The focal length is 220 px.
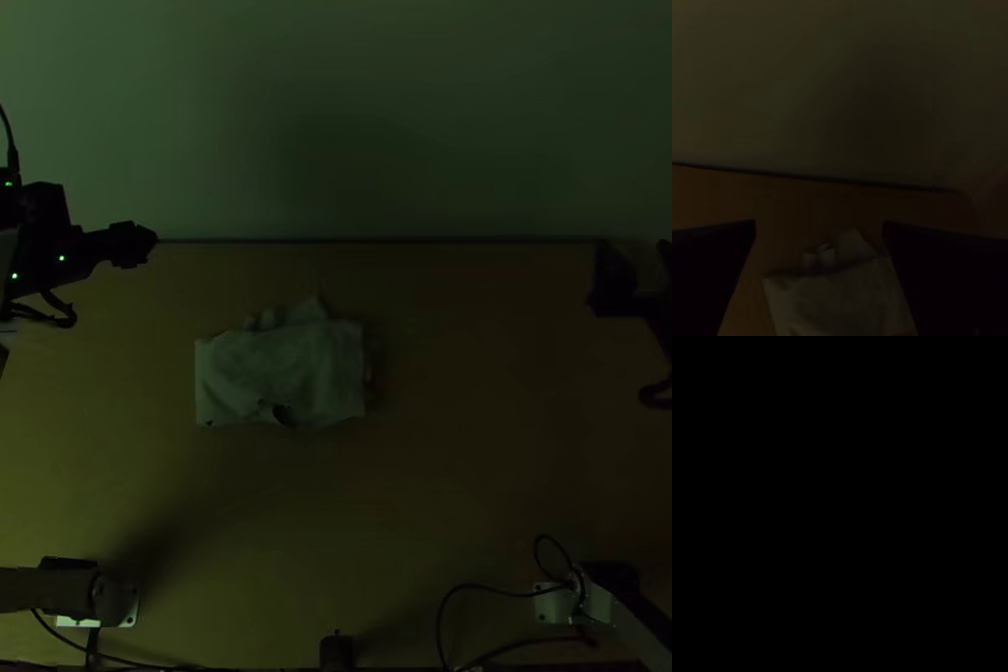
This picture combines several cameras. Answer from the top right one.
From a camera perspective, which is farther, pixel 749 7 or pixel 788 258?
pixel 788 258

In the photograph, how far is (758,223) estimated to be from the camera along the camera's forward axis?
1.384 feet

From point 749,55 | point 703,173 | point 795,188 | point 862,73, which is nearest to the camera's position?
point 749,55

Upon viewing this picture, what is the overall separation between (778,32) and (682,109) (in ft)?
0.759

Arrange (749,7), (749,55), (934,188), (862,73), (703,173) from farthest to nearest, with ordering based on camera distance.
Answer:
1. (934,188)
2. (703,173)
3. (862,73)
4. (749,55)
5. (749,7)

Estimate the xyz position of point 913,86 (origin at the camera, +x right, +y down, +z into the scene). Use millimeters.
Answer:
(160, -174, 422)

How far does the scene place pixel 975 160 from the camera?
0.761 m

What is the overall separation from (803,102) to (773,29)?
0.510ft

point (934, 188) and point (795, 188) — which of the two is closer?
point (795, 188)

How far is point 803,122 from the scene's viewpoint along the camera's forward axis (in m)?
0.434

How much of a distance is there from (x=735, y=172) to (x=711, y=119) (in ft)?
0.562

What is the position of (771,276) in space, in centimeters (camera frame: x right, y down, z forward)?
(-12.6, 20.7, 35.6)

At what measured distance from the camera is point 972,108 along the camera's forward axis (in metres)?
0.513

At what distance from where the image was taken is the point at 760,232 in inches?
16.14

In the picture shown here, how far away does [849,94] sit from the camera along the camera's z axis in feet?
1.336

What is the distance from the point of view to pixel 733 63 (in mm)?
292

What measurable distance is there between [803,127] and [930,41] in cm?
32.1

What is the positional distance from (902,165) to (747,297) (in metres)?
0.551

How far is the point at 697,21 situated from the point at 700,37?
3.0 cm

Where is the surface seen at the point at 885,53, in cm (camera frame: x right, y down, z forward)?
(8.6, -20.9, 34.8)

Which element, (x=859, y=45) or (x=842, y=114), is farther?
(x=842, y=114)

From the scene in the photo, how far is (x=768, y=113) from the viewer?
0.394 meters

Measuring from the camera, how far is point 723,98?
13.20 inches
